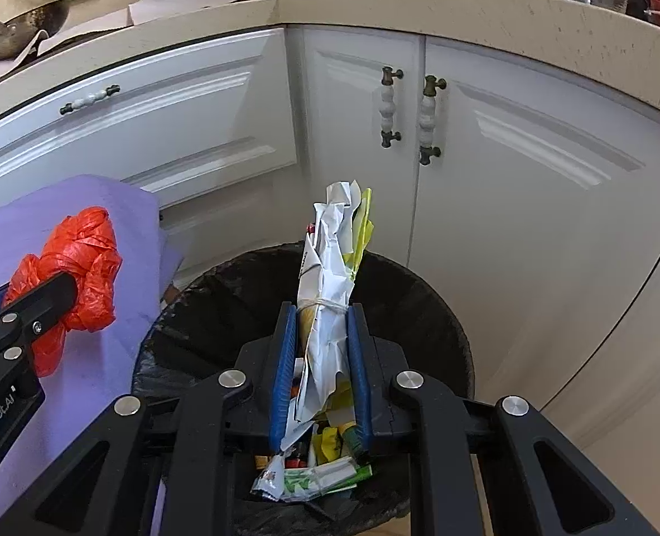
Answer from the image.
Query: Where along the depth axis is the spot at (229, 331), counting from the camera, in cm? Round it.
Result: 35
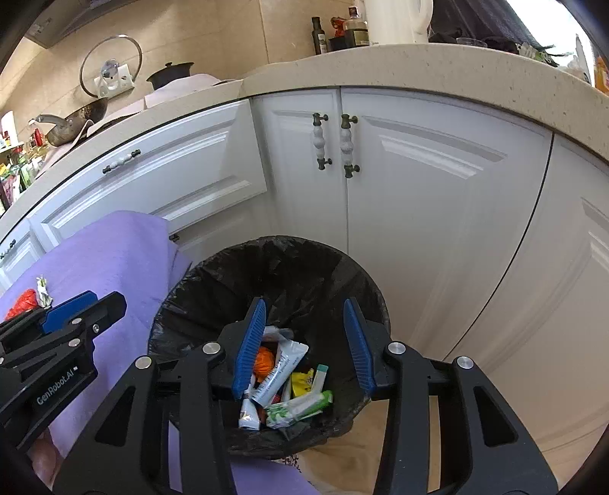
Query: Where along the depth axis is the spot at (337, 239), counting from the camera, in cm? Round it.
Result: 59
